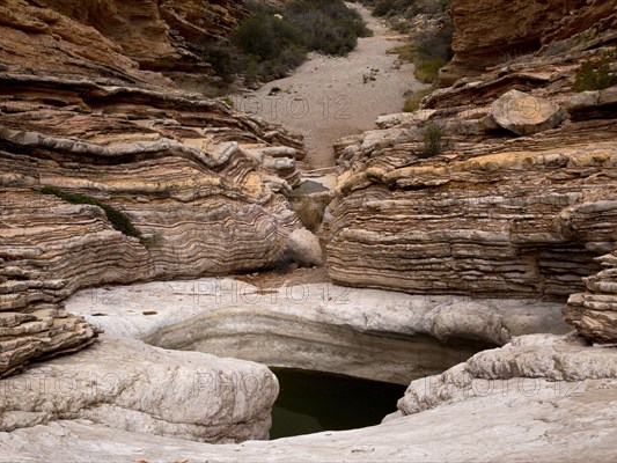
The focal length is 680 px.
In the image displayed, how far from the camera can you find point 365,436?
5982 mm

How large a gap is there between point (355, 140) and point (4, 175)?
1249 centimetres

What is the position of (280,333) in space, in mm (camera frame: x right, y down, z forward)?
(-463, 1706, 11374)

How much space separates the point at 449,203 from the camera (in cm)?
1049

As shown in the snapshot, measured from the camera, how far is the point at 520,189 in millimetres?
9758

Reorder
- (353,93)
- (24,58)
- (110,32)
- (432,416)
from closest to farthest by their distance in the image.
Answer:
(432,416) < (24,58) < (110,32) < (353,93)

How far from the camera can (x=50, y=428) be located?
5.71 meters

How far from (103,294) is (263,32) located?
24.5m

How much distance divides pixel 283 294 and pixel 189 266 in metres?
1.90

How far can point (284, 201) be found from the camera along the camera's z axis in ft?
54.6

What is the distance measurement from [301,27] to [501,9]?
17.7m

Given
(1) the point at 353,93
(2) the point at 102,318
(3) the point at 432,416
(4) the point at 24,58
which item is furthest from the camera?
(1) the point at 353,93

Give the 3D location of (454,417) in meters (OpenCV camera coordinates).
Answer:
(1.32, 1.69, 6.21)

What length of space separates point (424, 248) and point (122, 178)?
6.00m

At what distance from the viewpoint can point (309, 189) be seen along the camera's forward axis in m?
19.5

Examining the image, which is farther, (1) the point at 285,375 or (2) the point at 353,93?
(2) the point at 353,93

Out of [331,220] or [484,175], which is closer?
[484,175]

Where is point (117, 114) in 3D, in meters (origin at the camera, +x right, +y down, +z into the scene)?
(-4.17, -2.56, 14.90)

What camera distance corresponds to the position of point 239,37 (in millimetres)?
32148

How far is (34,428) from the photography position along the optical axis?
5.62 m

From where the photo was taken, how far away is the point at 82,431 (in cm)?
587

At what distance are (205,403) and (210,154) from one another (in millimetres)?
8494

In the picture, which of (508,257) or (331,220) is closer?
(508,257)
